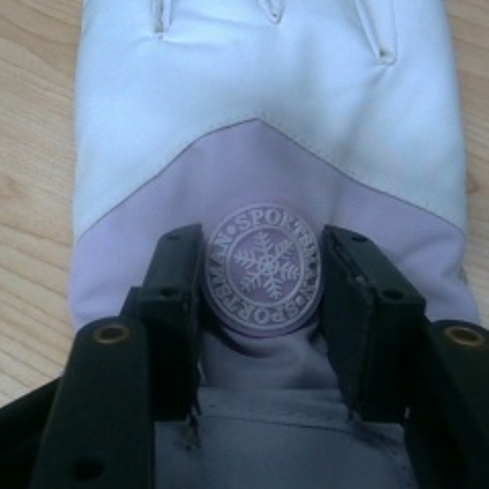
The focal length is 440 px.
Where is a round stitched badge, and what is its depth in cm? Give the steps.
Position in the image: (263, 282)
Opposite edges: (263, 204), (263, 335)
Size in the image = 335 − 204 = 131 px
Real size ≈ 2.9 cm
Distance = focal length × real size ÷ size in the image = 440 × 2.9 ÷ 131 = 9.7 cm
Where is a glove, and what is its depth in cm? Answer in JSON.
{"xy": [267, 106], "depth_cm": 11.3}
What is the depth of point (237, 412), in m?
0.086
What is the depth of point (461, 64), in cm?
15.1
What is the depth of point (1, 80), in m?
0.162
